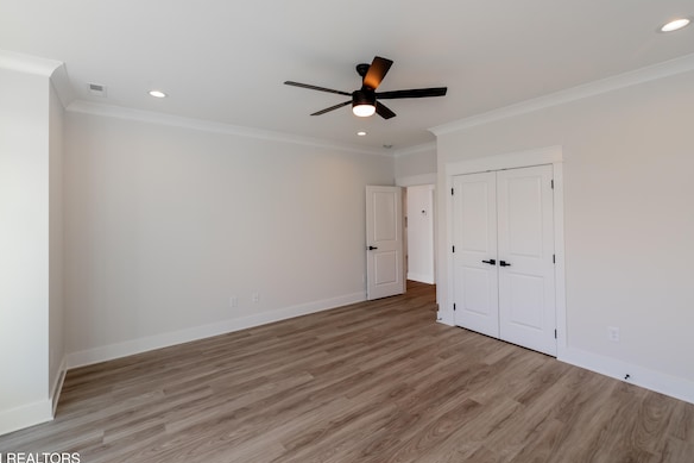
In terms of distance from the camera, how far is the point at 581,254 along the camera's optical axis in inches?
124

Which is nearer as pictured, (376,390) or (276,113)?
(376,390)

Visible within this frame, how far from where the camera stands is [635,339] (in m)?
2.83

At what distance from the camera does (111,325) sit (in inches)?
141

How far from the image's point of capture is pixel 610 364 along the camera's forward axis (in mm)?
2967

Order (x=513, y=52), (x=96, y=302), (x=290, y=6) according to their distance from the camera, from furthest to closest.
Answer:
(x=96, y=302) > (x=513, y=52) > (x=290, y=6)

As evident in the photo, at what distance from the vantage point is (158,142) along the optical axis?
384 cm

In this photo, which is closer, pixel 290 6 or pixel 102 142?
pixel 290 6

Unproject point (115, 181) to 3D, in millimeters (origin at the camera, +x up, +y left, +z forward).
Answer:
(569, 2619, 3601)

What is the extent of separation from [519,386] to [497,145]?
8.72 ft

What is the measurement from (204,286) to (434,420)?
3.19 m

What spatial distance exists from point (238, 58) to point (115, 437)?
117 inches

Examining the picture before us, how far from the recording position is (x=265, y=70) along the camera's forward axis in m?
2.70

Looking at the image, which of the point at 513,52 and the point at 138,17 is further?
the point at 513,52

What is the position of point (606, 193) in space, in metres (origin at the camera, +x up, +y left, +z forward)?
(0.37, -2.51, 2.96)

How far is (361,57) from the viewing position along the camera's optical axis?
2.46 metres

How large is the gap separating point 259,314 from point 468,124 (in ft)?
12.9

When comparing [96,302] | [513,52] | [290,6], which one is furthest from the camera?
[96,302]

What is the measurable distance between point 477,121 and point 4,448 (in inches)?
208

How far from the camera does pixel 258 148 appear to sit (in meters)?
4.55

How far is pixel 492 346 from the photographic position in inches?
145

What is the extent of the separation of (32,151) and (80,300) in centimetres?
170

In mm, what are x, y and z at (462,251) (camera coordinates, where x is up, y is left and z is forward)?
(-276, -1601, 4272)
